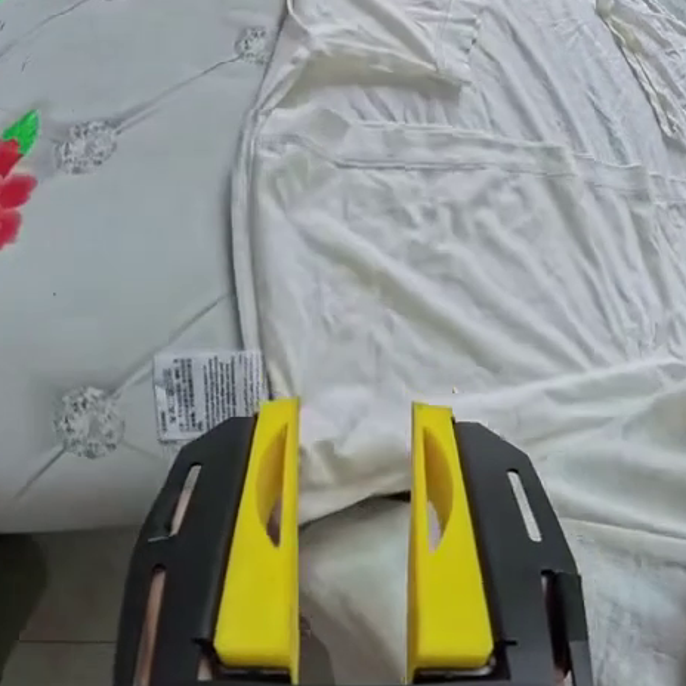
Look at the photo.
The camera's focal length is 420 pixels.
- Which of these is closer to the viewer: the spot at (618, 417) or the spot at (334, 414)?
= spot at (334, 414)
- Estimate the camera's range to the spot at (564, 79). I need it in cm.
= 25.4
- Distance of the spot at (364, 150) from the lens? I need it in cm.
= 20.7
